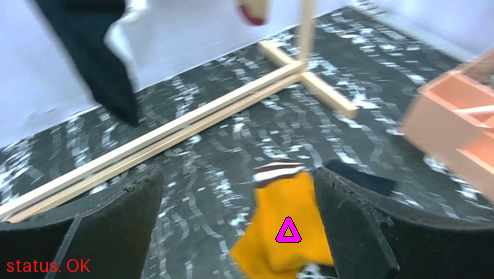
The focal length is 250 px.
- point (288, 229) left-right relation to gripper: right
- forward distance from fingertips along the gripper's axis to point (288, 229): 2.4 cm
